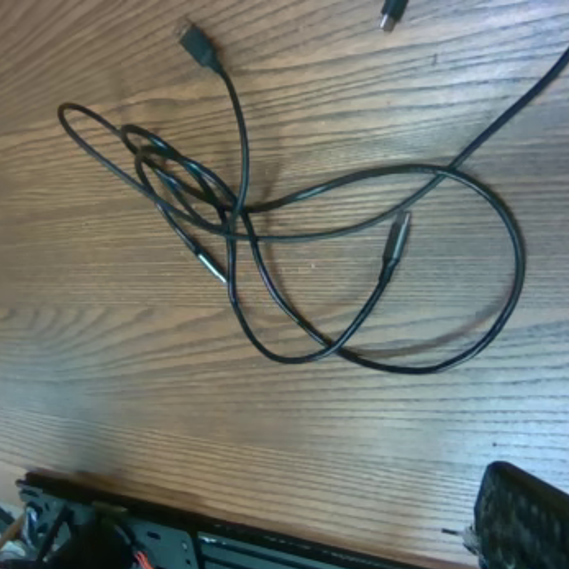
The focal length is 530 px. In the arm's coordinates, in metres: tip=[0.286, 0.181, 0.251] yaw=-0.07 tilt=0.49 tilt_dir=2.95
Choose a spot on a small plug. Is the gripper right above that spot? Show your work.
Small plug: at (195, 41)
Going straight down, the gripper lands at: (435, 210)
Gap right in the image ~ -0.156 m
Gap up in the image ~ 0.093 m
Image right, in the arm's axes = (cos(yaw), sin(yaw)) = (cos(-0.07), sin(-0.07)) = (0.998, -0.070)
Image up, in the arm's axes = (-sin(yaw), cos(yaw)) = (0.070, 0.998)
Move = gap right * image right + gap up * image up = -0.156 * (0.998, -0.070) + 0.093 * (0.070, 0.998) = (-0.149, 0.104) m
New position = tip + move = (0.286, 0.181) + (-0.149, 0.104) = (0.137, 0.285) m
Distance to move = sqrt((-0.149)**2 + 0.104**2) = 0.182 m
Lined up (within 0.02 m)? 0.182 >= 0.02, so no
